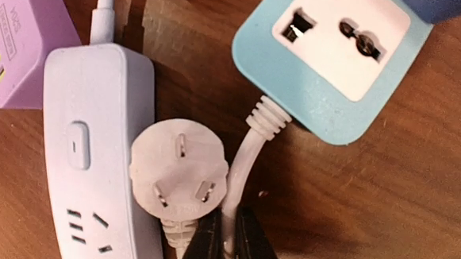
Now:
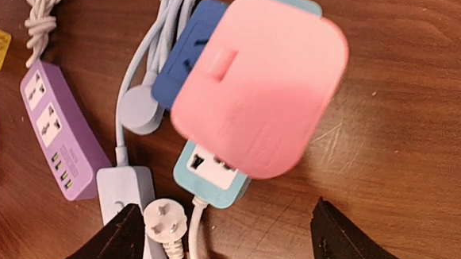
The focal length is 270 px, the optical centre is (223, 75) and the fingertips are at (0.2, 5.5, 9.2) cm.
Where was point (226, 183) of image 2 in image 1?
[358, 88]
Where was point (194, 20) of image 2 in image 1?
out of view
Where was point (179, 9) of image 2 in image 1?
out of view
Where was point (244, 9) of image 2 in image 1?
out of view
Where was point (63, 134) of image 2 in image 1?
out of view
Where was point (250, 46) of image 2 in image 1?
out of view
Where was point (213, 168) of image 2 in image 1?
[335, 48]
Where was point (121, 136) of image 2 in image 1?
out of view
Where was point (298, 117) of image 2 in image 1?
out of view
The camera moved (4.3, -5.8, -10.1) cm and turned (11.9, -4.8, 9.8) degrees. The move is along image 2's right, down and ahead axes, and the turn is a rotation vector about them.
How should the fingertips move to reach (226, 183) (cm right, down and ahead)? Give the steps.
Match in image 1: (358, 88)
Lens distortion: large, but it has little effect on this depth
Corrected for the turn = (358, 88) rotated by (-11.9, 4.8, -9.8) degrees = (396, 120)
Disparity in x = 396 - 226 = 170 px
Pixels from centre = 396 - 223 = 173 px
Depth = (focal length × move right - pixels from centre × move ahead) / disparity = (270 × 4.3 - 173 × (-10.1)) / 170 = (1161 - (-1747.3)) / 170 = 2908.3 / 170 = 17.1 cm
Right of the camera ≈ 0.2 cm
Down from the camera ≈ 7.3 cm
Offset = (right, down, depth) - fingertips = (0.2, 7.3, 17.1) - (0.2, 5.5, 9.2) = (0.0, 1.8, 7.9) cm
Between the fingers? no
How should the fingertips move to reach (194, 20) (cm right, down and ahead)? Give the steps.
Match in image 1: out of view, so can't triangulate
Estimated depth ≈ 13.2 cm
Right of the camera = (x - centre x) × depth / focal length = (194 - 223) × 13.2 / 270 = -1.4 cm
Down from the camera = (y - centre y) × depth / focal length = (20 - 75) × 13.2 / 270 = -2.7 cm
Offset = (right, down, depth) - fingertips = (-1.4, -2.7, 13.2) - (0.2, 5.5, 9.2) = (-1.6, -8.2, 4.0) cm
Between the fingers? no
